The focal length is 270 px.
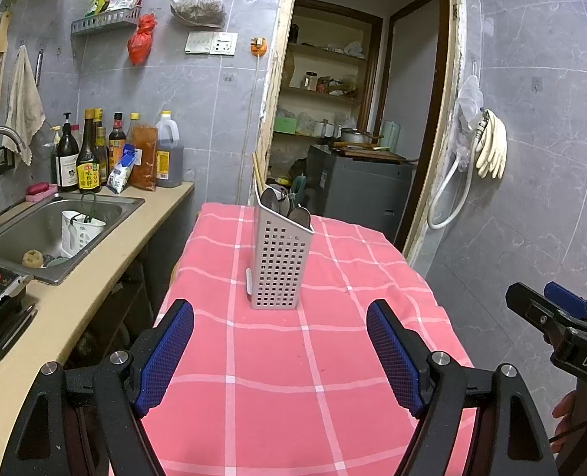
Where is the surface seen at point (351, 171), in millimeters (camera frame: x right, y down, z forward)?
(289, -326, 1272)

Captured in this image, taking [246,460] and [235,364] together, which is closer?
[246,460]

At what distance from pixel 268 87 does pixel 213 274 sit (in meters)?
0.65

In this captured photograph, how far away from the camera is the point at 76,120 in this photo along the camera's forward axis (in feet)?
2.25

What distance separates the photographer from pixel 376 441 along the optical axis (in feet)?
0.69

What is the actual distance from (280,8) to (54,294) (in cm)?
97.8

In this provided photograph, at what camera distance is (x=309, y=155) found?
1.65 meters

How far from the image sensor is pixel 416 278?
0.54 meters

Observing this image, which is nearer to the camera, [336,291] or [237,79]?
[336,291]

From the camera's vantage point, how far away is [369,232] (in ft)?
2.42

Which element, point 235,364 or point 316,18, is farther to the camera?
point 316,18

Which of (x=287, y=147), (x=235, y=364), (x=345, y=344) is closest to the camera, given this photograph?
(x=235, y=364)

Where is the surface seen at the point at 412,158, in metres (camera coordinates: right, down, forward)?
(0.691, -0.454, 1.377)

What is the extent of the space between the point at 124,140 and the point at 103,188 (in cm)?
18.0

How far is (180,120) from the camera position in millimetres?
768

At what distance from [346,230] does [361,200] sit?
72.2 cm

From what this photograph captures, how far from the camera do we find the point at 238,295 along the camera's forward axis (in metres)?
0.40

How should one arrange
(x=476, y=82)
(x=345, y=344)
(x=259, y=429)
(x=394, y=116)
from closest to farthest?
(x=259, y=429), (x=345, y=344), (x=476, y=82), (x=394, y=116)

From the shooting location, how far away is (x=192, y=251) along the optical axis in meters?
0.45

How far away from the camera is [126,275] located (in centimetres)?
84.1

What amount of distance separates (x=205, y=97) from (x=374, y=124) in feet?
4.94

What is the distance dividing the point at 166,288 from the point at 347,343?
91.4 centimetres

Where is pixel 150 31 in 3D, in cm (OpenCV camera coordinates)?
(-45.3, -67.4, 57.7)
